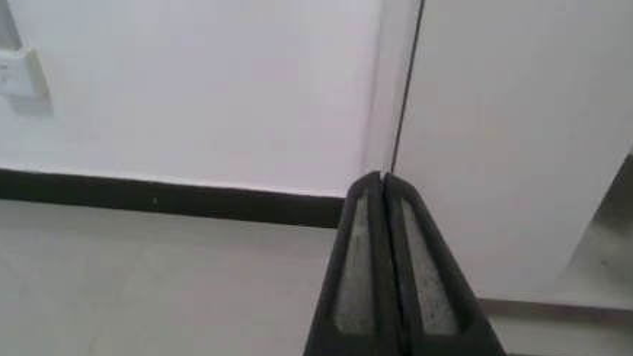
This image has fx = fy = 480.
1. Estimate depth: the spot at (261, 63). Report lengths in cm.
64.7 centimeters
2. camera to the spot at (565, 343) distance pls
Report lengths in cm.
63.3 centimeters
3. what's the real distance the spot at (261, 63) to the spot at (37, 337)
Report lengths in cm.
46.1 centimeters
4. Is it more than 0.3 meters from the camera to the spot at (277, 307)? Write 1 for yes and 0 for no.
1
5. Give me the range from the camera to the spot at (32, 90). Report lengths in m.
0.663 meters
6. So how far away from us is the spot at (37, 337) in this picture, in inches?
23.8 inches
